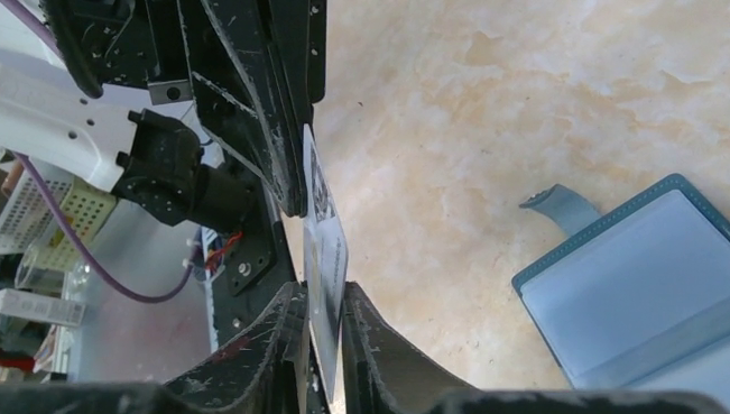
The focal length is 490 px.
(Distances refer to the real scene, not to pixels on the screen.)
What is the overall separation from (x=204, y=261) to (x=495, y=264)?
1.193 ft

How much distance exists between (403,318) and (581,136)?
6.53 inches

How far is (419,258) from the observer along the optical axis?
355 millimetres

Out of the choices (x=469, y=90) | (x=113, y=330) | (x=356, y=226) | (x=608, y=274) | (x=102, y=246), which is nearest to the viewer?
(x=608, y=274)

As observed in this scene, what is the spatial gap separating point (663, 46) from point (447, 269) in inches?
7.20

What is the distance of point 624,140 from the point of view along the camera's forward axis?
0.29 metres

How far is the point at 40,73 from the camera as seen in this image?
403 mm

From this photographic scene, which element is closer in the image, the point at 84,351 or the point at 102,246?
the point at 84,351

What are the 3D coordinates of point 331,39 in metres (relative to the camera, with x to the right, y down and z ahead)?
(-0.039, -0.188, 0.553)

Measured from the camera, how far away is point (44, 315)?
743 millimetres

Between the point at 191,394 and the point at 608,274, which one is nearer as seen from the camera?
the point at 191,394

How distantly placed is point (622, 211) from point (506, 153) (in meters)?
0.09

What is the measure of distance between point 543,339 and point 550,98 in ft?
0.52

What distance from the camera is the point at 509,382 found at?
10.96 inches

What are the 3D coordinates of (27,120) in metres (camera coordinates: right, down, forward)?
(-0.270, -0.069, 0.371)

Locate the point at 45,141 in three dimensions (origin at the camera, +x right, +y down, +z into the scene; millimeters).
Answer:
(-263, -54, 383)

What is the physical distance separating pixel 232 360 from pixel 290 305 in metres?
0.03

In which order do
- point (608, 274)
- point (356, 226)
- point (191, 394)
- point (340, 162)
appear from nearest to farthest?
point (191, 394) → point (608, 274) → point (356, 226) → point (340, 162)

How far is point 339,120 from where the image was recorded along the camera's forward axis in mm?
485

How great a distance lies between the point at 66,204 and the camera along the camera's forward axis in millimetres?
808

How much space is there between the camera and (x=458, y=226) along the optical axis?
0.34 metres

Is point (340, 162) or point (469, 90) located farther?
point (340, 162)

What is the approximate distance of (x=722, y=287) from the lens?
22.1 cm
